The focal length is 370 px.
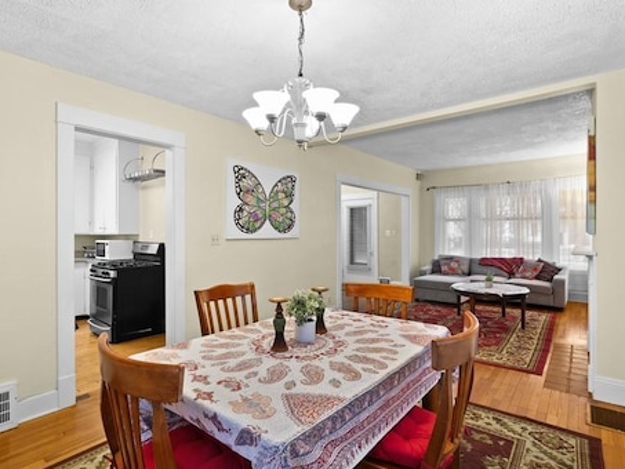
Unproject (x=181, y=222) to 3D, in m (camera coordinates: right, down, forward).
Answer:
(-1.15, -0.11, 3.23)

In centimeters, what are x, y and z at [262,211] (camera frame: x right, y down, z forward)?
(-54, -25, 399)

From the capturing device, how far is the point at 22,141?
2.33m

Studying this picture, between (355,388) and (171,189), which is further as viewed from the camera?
(171,189)

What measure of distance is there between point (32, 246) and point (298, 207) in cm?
268

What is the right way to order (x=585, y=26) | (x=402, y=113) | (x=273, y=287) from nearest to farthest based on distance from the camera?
(x=585, y=26) → (x=402, y=113) → (x=273, y=287)

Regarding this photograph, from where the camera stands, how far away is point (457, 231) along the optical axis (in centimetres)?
740

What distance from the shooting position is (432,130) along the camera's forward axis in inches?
176

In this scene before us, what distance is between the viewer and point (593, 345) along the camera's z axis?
2.85m

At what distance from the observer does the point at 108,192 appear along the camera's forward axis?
523 centimetres

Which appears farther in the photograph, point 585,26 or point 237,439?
point 585,26

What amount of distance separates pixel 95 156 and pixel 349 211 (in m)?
4.83

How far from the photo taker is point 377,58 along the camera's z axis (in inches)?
94.7

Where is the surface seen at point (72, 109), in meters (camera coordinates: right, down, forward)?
(-1.68, -0.88, 2.54)

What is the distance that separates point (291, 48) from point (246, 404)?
1971 millimetres

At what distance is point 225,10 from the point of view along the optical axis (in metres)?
1.83

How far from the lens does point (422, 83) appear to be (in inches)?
111

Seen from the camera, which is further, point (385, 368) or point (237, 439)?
point (385, 368)

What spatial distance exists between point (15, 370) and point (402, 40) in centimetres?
315

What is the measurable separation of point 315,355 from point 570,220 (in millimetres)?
6386

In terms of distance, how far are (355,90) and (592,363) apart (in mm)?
2709

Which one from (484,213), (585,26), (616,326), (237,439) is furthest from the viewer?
(484,213)

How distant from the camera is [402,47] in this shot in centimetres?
227
